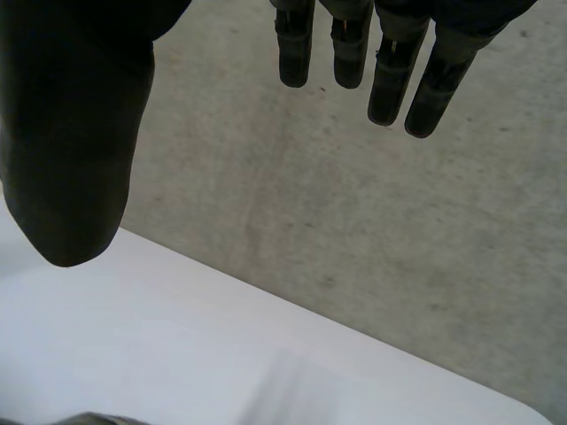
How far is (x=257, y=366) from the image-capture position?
0.50 meters

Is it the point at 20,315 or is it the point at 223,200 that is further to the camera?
the point at 223,200

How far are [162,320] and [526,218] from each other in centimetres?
62.6

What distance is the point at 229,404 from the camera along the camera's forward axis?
0.42 m

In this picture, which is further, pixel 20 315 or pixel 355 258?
pixel 355 258

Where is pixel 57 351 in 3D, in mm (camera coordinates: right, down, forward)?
(-278, 176, 430)

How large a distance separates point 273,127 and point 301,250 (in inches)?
9.97

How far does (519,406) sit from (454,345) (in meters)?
0.14

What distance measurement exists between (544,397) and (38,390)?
78.1 cm

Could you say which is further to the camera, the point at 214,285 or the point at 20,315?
the point at 214,285

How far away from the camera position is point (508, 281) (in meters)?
0.61

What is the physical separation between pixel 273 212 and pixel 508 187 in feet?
1.39

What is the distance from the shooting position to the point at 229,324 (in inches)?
23.05

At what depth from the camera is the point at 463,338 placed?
2.104ft

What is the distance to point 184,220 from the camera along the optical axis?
2.546ft

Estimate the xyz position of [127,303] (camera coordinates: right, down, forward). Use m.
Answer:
(-0.246, 0.150, 0.557)

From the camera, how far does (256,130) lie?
70.5 cm

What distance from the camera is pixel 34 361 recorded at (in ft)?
1.33

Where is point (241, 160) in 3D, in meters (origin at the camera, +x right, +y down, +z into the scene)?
(-0.080, -0.101, 0.722)

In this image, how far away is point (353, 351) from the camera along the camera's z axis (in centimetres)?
61.7

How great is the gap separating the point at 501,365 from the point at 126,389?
0.63 meters
